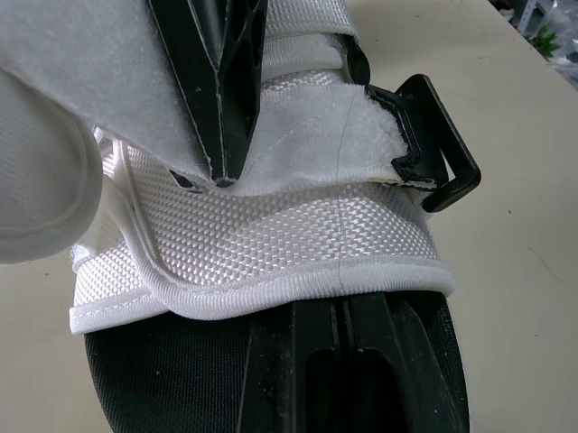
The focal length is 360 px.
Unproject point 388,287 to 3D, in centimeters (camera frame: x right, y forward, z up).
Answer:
(2.0, 7.0, -1.5)

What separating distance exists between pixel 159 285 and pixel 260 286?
3.2 cm

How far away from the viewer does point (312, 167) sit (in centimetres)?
8.1

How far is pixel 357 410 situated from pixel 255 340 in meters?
0.022

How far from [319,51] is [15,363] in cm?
20.0

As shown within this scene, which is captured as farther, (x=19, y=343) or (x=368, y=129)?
(x=19, y=343)

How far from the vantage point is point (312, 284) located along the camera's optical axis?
0.069m

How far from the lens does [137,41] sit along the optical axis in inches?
2.29

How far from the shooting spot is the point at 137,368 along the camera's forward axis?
0.300 feet

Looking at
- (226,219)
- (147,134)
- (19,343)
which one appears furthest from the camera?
(19,343)

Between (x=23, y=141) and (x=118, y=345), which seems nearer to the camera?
(x=23, y=141)

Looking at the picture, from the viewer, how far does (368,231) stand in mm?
76

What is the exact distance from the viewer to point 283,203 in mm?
81

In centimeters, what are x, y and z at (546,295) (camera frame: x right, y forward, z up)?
(11.9, 16.3, -3.8)

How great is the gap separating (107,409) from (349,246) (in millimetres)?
76

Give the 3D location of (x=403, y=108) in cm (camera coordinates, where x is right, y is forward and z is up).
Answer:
(3.0, 9.4, 2.8)

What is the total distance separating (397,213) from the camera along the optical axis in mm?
82

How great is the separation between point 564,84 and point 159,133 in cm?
33.0

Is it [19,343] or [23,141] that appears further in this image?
[19,343]

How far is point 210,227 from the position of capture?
8.5cm

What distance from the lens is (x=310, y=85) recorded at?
0.293 feet

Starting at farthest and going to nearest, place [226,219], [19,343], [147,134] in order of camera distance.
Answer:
[19,343], [226,219], [147,134]

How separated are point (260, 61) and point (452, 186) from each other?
0.190ft
